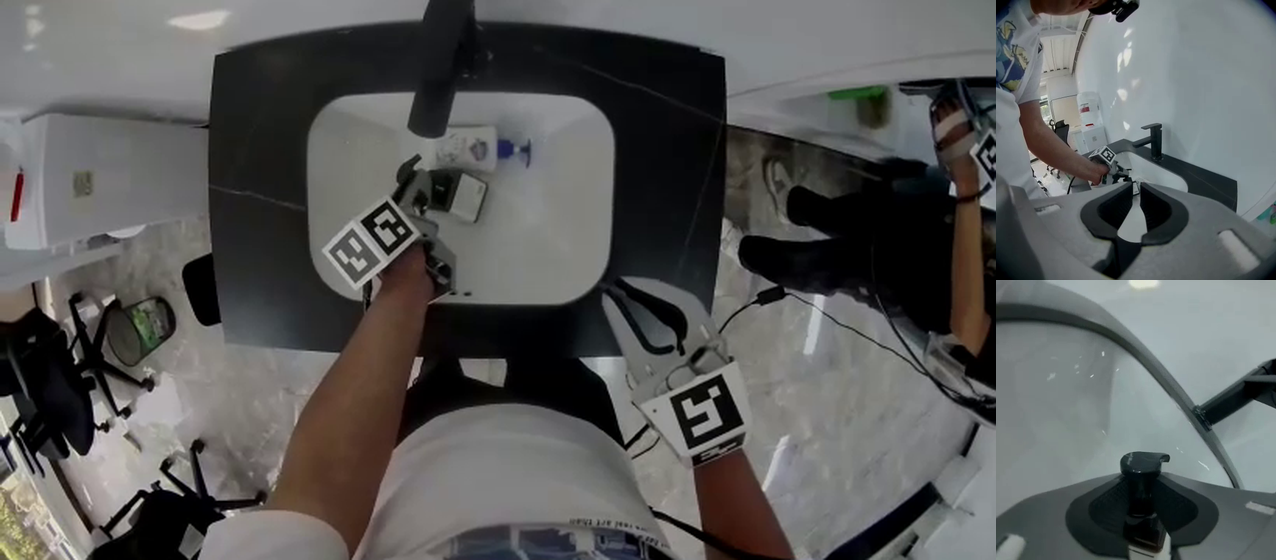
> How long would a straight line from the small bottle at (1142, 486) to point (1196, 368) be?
That's roughly 25.5cm.
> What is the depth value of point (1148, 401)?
The camera is 17.6cm from point (1148, 401).
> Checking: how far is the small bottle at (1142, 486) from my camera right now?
Close to 9.0cm.
